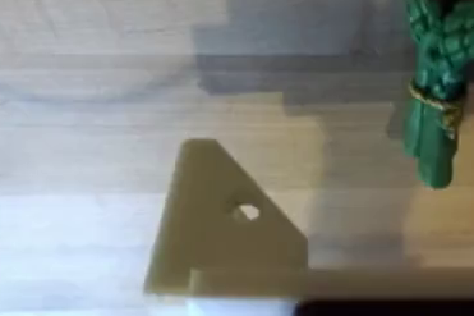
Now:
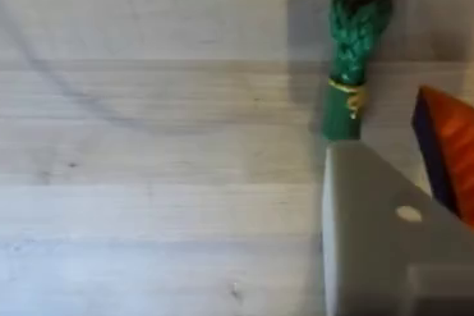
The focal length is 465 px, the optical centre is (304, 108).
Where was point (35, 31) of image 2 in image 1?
out of view
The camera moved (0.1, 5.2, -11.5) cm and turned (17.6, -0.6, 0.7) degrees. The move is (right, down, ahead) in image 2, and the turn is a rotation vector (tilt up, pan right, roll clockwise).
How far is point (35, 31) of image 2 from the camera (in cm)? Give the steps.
Same point in image 1: out of view, so can't triangulate
Estimated depth ≈ 27.9 cm
